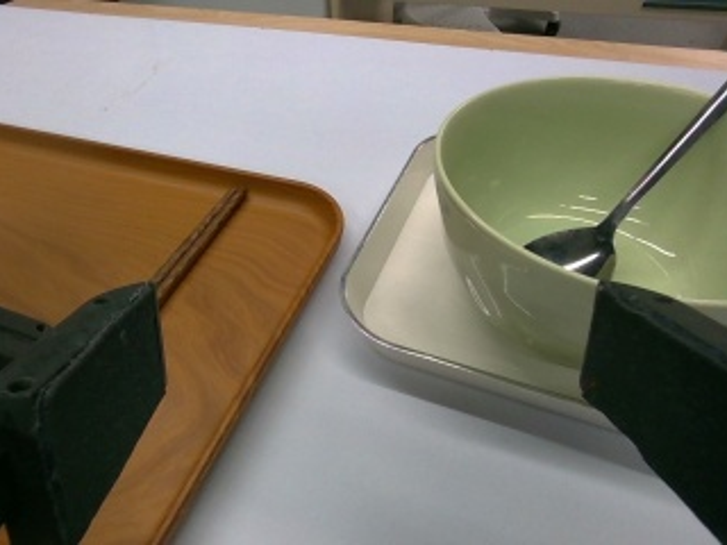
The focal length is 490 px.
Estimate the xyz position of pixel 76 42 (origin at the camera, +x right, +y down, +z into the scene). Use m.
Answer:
(-0.260, -0.209, 0.426)

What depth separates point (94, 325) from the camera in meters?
0.072

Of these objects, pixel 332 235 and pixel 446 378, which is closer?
pixel 446 378

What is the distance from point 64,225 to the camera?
0.781ft

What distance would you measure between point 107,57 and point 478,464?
1.389 ft

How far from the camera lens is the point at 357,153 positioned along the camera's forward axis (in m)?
0.287

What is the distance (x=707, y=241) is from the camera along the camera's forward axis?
7.47 inches

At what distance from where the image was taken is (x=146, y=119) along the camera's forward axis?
322 millimetres

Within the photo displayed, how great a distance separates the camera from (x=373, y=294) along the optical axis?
0.207m

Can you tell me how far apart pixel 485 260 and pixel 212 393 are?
104 mm

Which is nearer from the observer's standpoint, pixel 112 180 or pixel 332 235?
pixel 332 235

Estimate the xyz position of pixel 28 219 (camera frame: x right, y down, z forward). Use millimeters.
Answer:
(-174, -28, 242)

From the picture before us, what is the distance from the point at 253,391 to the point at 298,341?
0.032m

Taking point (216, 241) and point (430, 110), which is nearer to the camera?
point (216, 241)

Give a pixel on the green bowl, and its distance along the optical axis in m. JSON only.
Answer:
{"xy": [634, 171], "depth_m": 0.205}

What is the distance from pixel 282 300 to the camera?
20.3cm

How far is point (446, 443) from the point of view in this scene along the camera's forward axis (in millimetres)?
163

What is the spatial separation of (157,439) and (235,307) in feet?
0.197
